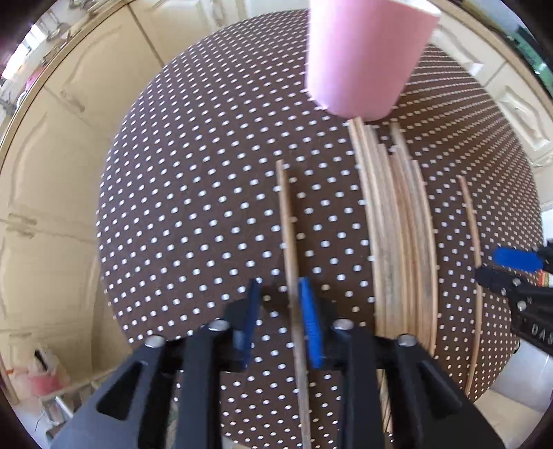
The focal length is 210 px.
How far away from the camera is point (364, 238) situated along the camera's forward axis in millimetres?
140

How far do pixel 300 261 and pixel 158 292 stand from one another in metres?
0.109

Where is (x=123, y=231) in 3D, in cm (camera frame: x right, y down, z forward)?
(-13.2, 0.0, 14.7)

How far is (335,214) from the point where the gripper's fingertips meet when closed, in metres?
0.062

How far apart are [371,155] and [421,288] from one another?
4.26 inches

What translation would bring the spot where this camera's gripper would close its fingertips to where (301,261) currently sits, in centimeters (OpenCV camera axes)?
(1.5, -1.4, 0.8)

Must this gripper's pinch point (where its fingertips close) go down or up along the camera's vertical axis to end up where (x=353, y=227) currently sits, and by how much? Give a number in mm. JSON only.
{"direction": "up", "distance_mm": 37}

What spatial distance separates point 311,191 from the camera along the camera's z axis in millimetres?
146

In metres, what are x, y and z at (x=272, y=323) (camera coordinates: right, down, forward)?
(-0.004, 0.062, 0.133)

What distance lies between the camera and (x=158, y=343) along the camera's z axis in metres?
0.062

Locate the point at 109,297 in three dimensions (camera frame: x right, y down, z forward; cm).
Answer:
(-15.2, 6.0, 13.9)

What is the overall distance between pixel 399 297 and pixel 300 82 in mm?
201

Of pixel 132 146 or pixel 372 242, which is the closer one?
pixel 372 242

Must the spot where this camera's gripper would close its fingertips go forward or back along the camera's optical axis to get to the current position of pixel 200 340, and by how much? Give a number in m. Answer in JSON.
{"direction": "back", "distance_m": 0.065}

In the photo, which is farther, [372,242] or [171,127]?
[171,127]

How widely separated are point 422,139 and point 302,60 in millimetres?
144

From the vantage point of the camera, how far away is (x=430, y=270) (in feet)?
0.434

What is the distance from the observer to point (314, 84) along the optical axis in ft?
0.445

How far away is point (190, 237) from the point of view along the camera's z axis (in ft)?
0.472

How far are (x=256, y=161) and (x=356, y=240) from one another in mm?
91

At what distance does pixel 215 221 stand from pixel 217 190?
23 mm

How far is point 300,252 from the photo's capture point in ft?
0.458

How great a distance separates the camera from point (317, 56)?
105 millimetres

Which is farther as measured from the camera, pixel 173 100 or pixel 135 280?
pixel 173 100

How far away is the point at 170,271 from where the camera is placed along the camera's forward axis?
0.141 m
